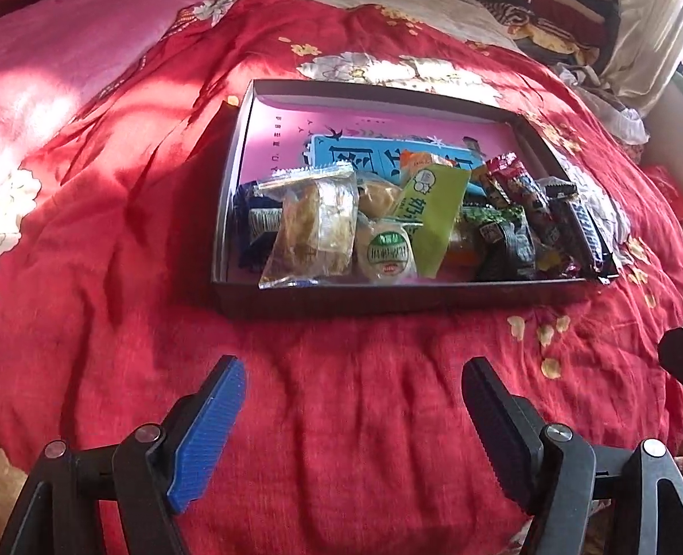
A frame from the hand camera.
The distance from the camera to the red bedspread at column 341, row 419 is 181 millimetres.
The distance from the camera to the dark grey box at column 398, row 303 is 208 millimetres.
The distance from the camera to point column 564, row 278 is 230 millimetres.
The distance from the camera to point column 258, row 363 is 190 millimetres.
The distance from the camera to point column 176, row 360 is 179 millimetres.
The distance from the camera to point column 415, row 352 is 208 millimetres.
